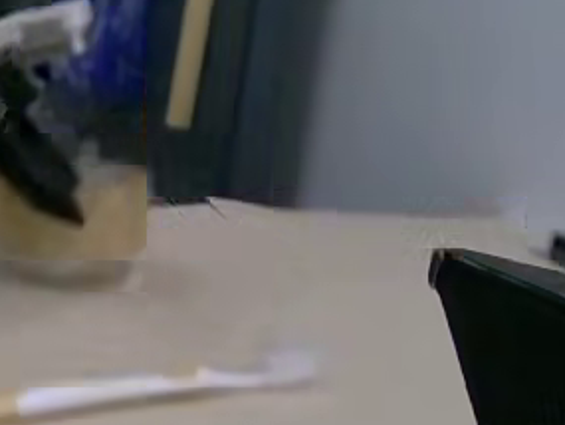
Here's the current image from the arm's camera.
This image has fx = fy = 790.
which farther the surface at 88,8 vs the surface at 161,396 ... the surface at 88,8
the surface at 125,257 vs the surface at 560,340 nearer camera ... the surface at 560,340
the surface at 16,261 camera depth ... 49.3 cm
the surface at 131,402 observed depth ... 35.4 cm
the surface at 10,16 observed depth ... 42.4 cm
